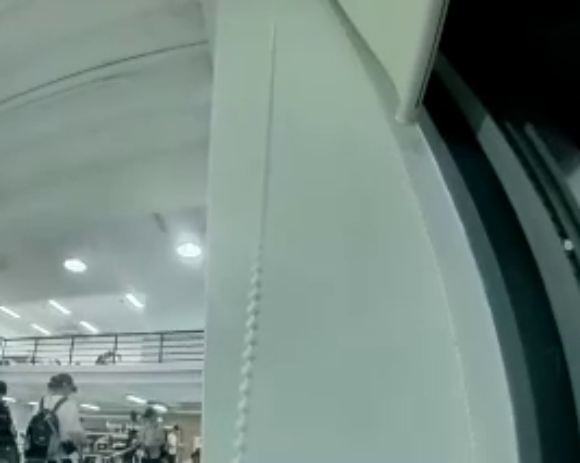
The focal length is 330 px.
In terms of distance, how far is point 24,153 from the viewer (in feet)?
5.144

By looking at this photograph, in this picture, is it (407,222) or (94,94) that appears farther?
(94,94)

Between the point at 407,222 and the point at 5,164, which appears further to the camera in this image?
the point at 5,164

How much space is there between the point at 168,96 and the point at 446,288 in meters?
1.601

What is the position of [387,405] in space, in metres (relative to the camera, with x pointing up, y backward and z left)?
(-0.120, -0.212, -0.074)

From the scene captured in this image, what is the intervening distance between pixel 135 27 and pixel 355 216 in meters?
1.411

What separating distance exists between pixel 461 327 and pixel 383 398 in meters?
0.090

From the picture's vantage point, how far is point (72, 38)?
3.899ft

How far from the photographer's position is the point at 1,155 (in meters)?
1.532

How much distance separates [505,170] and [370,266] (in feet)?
0.502

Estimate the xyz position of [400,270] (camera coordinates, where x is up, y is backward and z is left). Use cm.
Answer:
(-3.1, -28.2, -9.6)

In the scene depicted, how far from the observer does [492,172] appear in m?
0.311

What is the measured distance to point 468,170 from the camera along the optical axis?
0.317 metres

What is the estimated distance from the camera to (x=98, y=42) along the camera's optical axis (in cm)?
124.0

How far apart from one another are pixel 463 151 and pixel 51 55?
5.413 ft

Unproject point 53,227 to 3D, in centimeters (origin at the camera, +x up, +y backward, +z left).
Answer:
(10.4, -181.9, 150.4)

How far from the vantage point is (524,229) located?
0.262m

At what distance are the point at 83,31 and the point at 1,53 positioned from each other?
41.3cm

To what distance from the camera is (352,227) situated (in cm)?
31.3

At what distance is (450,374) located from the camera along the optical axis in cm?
22.6
